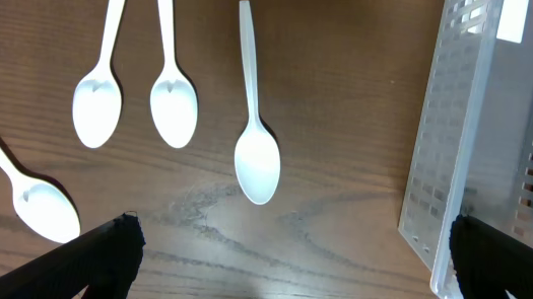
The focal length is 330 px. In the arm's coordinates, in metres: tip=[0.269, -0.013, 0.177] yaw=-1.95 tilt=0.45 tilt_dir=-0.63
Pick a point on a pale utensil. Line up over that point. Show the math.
Pale utensil: pixel (257, 161)
Spot straight below the gripper: (266, 152)
Offset right in the image ≈ -0.007 m
Offset up in the image ≈ -0.008 m
Image right, in the arm's axes = (cos(yaw), sin(yaw)) = (cos(-1.95), sin(-1.95)) = (-0.370, -0.929)
Image up, in the arm's axes = (-sin(yaw), cos(yaw)) = (0.929, -0.370)
Move = offset right * image right + offset up * image up = -0.007 * (-0.370, -0.929) + (-0.008) * (0.929, -0.370) = (-0.005, 0.009) m
Target = tip + move = (0.269, -0.013) + (-0.005, 0.009) = (0.264, -0.004) m
Distance to move = sqrt((-0.005)^2 + 0.009^2) = 0.010 m
Lined up already (within 0.02 m)? 0.010 < 0.02, so yes
